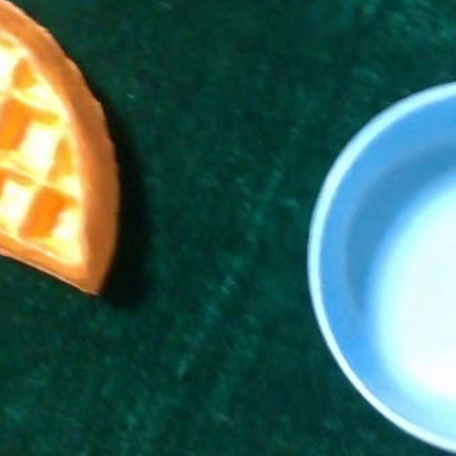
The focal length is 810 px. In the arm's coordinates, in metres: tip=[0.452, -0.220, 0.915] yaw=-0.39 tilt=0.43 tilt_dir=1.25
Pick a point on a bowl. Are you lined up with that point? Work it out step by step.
Bowl: pixel (320, 259)
Spot straight below the gripper: (301, 297)
Error right in the image ≈ 0.007 m
Error up in the image ≈ 0.016 m
Image right, in the arm's axes = (cos(yaw), sin(yaw)) = (cos(-0.39), sin(-0.39)) = (0.925, -0.380)
Image up, in the arm's axes = (-sin(yaw), cos(yaw)) = (0.380, 0.925)
Move = error right × image right + error up × image up = 0.007 × (0.925, -0.380) + 0.016 × (0.380, 0.925) = (0.013, 0.012) m
Target = tip + move = (0.452, -0.220) + (0.013, 0.012) = (0.465, -0.208) m
Distance to move = √(0.013² + 0.012²) = 0.018 m
Lined up (within 0.02 m)? 0.018 < 0.02, so yes
